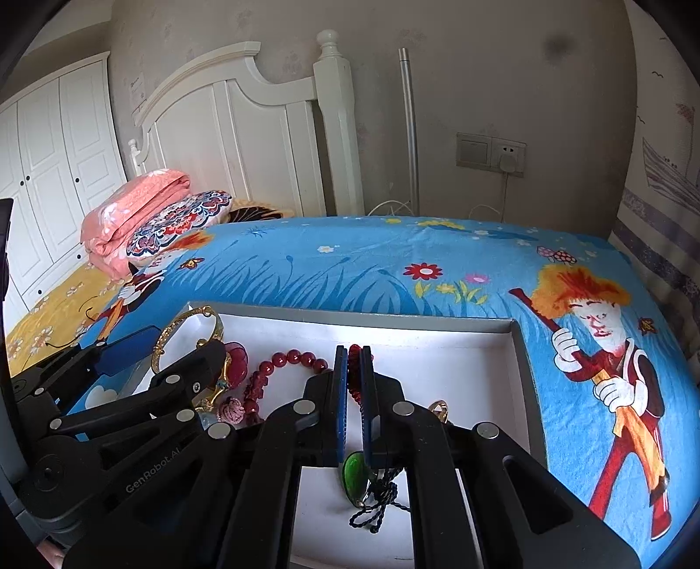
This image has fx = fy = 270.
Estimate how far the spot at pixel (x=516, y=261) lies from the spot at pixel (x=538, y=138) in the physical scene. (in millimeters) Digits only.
439
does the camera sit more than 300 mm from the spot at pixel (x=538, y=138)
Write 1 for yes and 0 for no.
1
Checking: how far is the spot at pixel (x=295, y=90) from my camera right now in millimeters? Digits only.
589
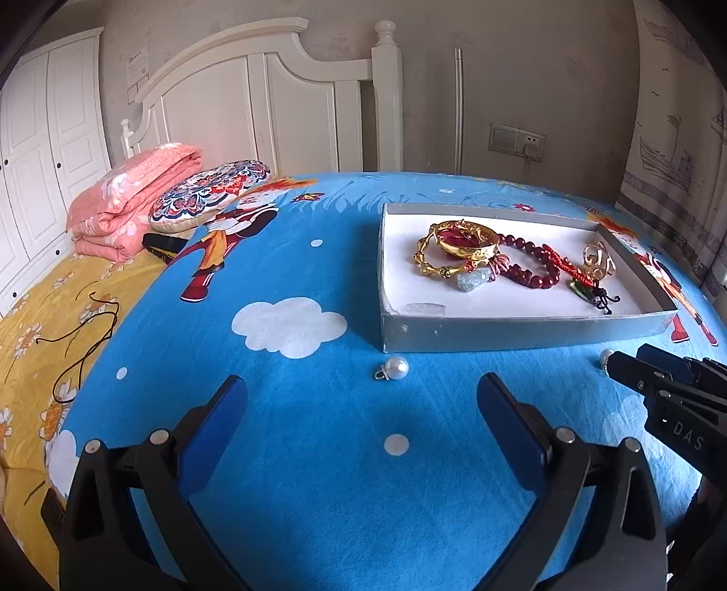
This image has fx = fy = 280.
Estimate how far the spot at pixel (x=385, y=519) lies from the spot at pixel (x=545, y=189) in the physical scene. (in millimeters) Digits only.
601
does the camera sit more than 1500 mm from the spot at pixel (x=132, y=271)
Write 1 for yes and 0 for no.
0
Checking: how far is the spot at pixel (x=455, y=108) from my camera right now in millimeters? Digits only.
597
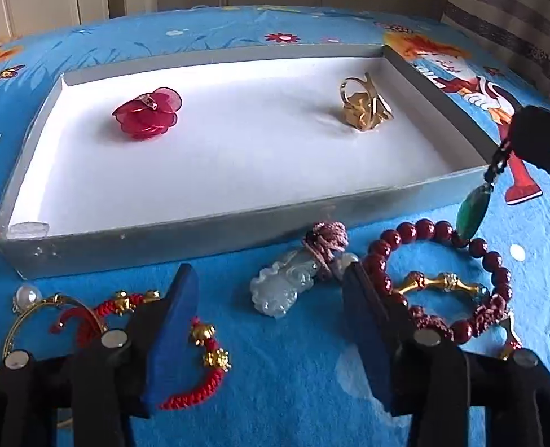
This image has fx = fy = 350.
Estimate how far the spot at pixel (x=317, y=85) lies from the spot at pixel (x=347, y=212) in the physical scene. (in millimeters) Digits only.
153
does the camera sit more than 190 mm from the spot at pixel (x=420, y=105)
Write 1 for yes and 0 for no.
1
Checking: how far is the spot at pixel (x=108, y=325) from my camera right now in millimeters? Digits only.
140
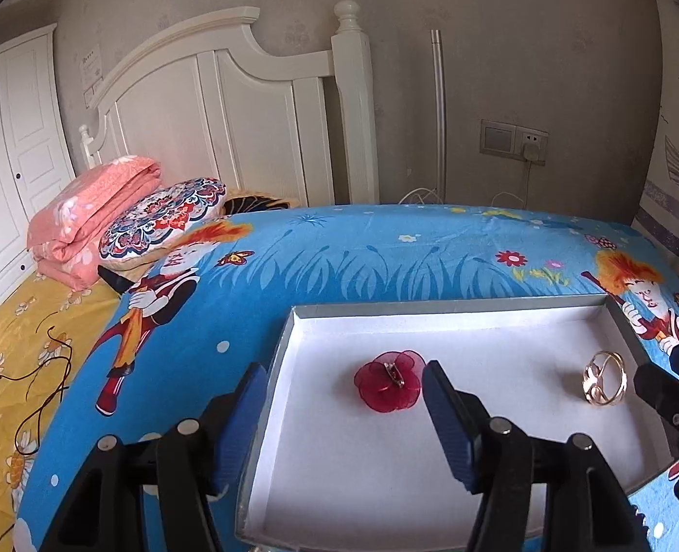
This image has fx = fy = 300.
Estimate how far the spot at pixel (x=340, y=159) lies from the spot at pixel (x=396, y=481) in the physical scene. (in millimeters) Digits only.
750
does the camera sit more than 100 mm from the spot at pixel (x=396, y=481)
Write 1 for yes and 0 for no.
1
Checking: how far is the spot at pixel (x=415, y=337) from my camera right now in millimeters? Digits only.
224
